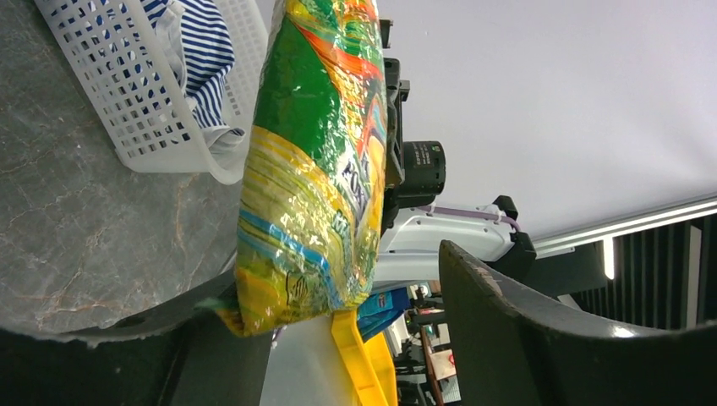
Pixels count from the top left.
**Question:** What distance lies between the bag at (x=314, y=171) and the tips of the gripper (m)? Roughly is fine.
**Answer:** 0.07

